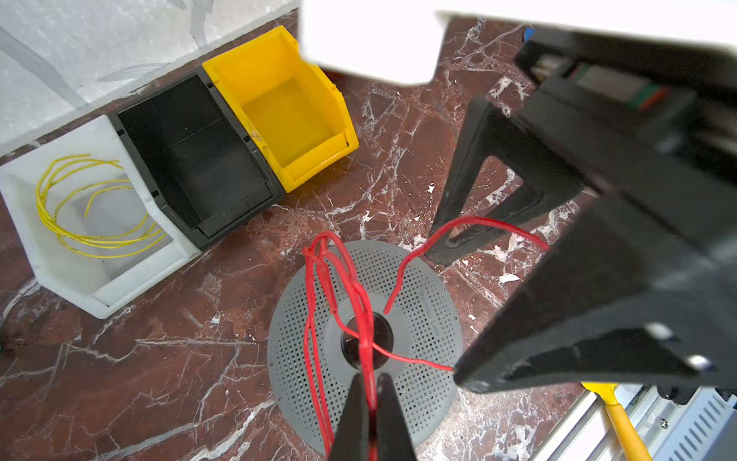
So how far away from us is the white bin @ column 61, row 275 in this picture? Close to 29.9 centimetres.
I want to know how far the yellow bin @ column 286, row 106 is from the camera. It's about 44.2 centimetres away.
Find how much deeper the black bin @ column 192, row 154 is than the spot at column 577, row 236 in this image. By about 34.6 centimetres.
How far from the white bin @ column 61, row 275 is the yellow bin @ column 286, row 106? Somewhere around 32.9 centimetres.
